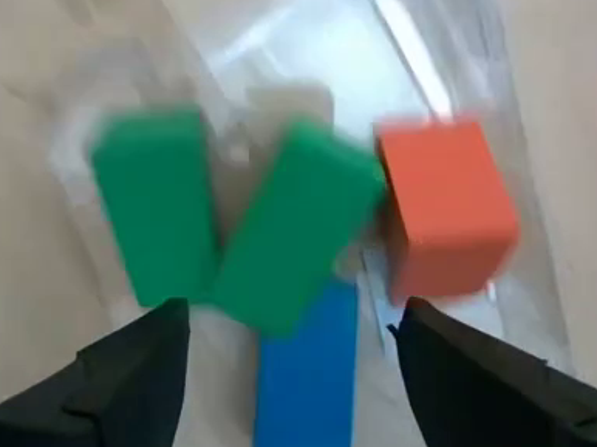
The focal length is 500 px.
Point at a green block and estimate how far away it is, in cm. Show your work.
Location: (319, 195)
Opposite edges: (244, 322), (346, 143)
Apparent size = √((346 - 244)² + (322 - 143)²) = 206 px
Real size ≈ 5.8 cm
Distance from the camera = focal length × real size / apparent size = 500 × 5.8 / 206 = 14.1 cm
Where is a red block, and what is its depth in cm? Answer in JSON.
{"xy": [453, 229], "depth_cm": 12.6}
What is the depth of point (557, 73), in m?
0.148
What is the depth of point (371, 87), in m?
0.152
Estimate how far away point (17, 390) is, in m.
0.179
